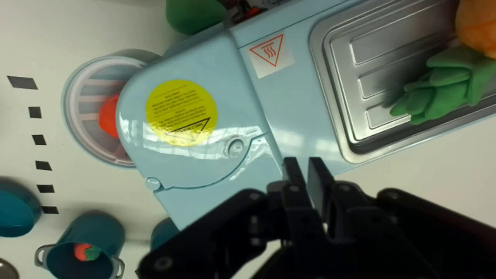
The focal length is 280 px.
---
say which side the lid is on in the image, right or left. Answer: left
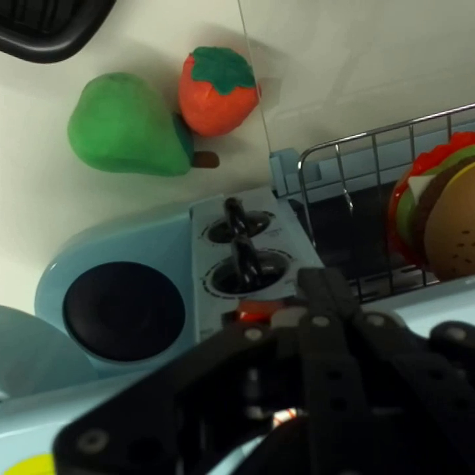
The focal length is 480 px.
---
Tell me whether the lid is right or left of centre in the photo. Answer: right
